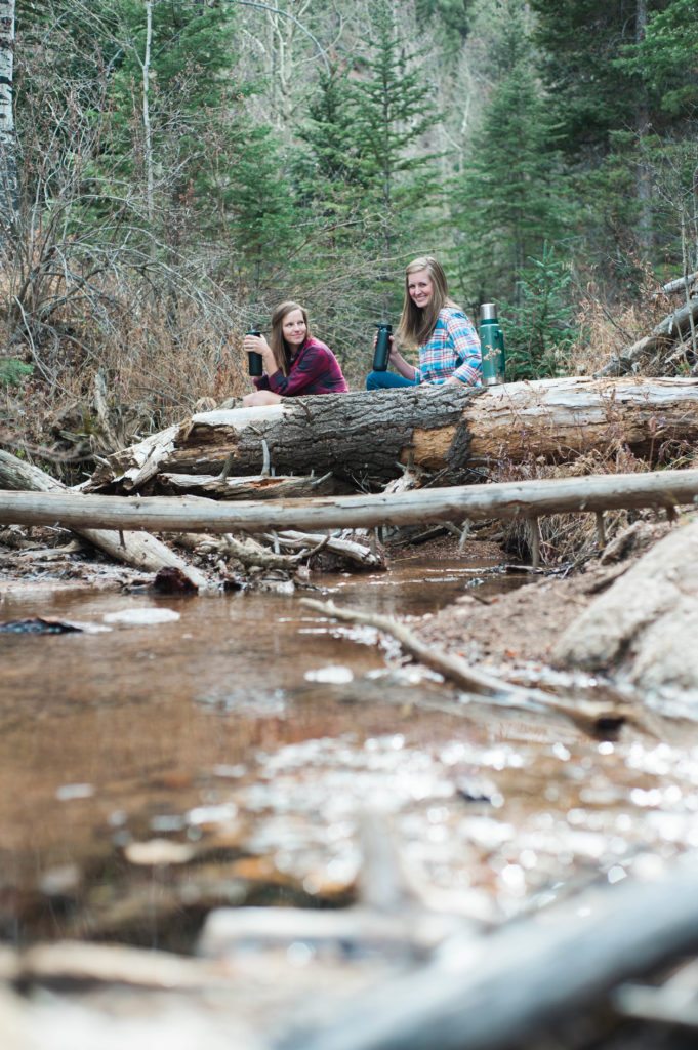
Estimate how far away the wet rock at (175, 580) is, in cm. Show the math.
Edge pixels: (152, 586), (198, 586)
Actual size ≈ 28.4 cm
Apparent size = 198 - 152 = 46 px
Focal length ≈ 900 px
Depth = focal length * actual size / apparent size = 900 * 28.4 / 46 = 555.7 cm
